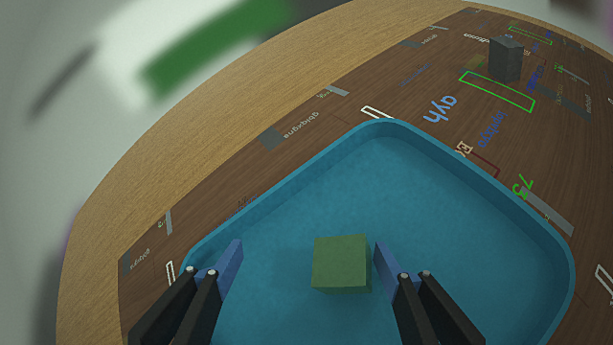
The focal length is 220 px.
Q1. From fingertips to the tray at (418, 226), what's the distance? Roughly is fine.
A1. 9 cm

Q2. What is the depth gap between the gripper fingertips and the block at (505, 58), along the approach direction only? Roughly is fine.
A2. 9 cm

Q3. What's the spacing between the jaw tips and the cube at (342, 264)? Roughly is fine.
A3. 3 cm

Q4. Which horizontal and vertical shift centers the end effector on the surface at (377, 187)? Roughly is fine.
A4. 7 cm right; 3 cm up

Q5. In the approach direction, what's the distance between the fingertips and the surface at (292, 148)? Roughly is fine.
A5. 15 cm

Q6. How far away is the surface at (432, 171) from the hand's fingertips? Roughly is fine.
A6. 14 cm

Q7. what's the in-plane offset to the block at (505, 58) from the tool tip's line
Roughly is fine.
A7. 27 cm right; 20 cm up

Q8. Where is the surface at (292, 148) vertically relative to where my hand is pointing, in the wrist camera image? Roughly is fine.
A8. 6 cm up

